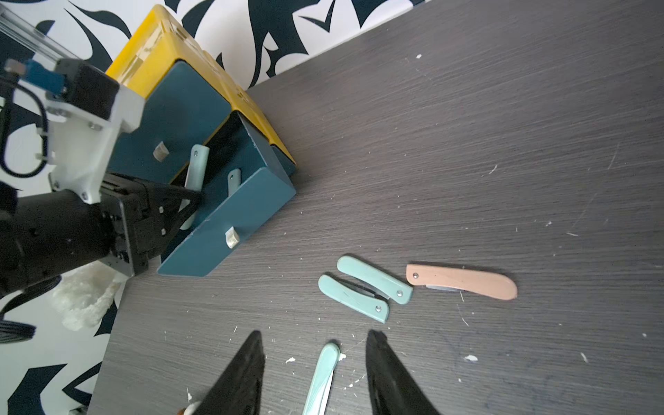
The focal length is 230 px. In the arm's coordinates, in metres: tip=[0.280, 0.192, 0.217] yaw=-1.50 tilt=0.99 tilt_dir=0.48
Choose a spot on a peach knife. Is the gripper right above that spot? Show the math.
Peach knife: at (489, 284)
Where the gripper would land: (418, 328)
Gap right in the picture: about 0.075 m
Gap up in the picture: about 0.039 m
Picture right, in the arm's axes = (cos(yaw), sin(yaw)) = (cos(-1.50), sin(-1.50)) = (0.071, -0.997)
Picture up, in the arm's axes = (-sin(yaw), cos(yaw)) = (0.997, 0.071)
Move = gap right * picture right + gap up * picture up = 0.075 * (0.071, -0.997) + 0.039 * (0.997, 0.071) = (0.044, -0.072) m
New position = tip + move = (0.280, 0.192) + (0.044, -0.072) = (0.324, 0.120) m
Distance to move = sqrt(0.044^2 + (-0.072)^2) = 0.084 m
Lined up (within 0.02 m)? 0.084 >= 0.02, so no
